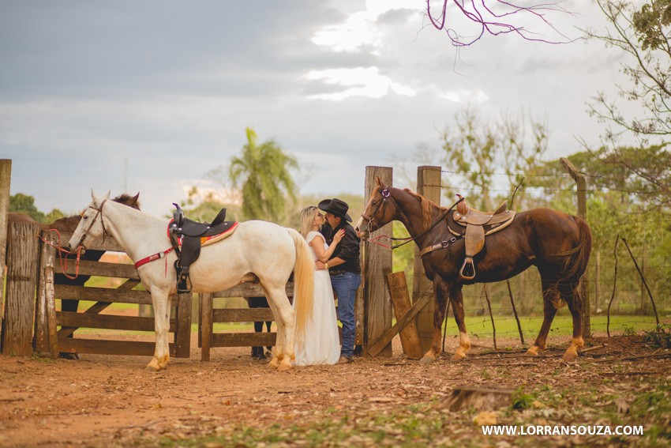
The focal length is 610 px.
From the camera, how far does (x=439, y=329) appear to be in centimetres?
782

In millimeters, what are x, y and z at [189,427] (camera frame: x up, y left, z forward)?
(-1444, 1042, 4375)

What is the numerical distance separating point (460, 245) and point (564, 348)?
6.86ft

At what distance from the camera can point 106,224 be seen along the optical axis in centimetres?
766

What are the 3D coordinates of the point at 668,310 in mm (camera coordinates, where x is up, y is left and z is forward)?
(-1689, -6471, 11953)

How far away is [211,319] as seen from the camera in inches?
322

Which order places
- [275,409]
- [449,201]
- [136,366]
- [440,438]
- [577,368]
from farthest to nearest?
[449,201], [136,366], [577,368], [275,409], [440,438]

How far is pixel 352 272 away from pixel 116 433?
4.43m

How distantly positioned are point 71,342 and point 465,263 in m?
5.12

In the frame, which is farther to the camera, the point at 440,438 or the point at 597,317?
the point at 597,317

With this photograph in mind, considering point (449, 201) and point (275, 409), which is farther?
point (449, 201)

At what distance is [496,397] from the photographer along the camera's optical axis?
15.5ft

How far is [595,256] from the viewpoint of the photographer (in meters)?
14.1

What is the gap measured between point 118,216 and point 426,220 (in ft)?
12.8

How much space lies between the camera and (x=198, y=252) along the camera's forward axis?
7.44 m

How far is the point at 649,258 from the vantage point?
13.2 meters

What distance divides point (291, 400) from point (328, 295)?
2805mm

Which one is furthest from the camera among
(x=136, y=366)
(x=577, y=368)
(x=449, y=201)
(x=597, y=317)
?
(x=449, y=201)

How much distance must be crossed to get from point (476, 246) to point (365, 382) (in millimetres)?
2350

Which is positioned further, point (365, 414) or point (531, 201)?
point (531, 201)

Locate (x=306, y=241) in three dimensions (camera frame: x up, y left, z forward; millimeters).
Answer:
(-228, 378, 8062)

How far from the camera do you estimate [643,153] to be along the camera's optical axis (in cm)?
1152

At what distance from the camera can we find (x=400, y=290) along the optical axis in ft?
27.9
